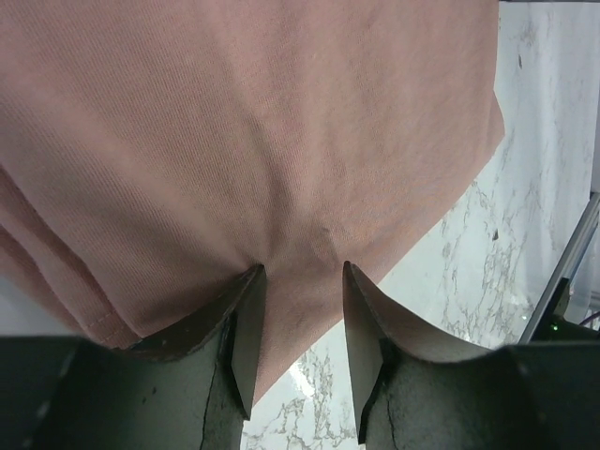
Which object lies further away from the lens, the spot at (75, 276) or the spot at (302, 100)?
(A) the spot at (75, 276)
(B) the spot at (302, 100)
(B)

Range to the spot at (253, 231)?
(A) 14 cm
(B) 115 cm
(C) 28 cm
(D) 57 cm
(A)

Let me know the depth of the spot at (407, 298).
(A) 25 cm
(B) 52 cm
(A)

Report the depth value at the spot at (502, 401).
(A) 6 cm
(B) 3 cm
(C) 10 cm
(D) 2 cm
(B)

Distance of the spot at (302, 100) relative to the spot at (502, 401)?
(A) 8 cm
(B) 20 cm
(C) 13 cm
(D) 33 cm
(C)

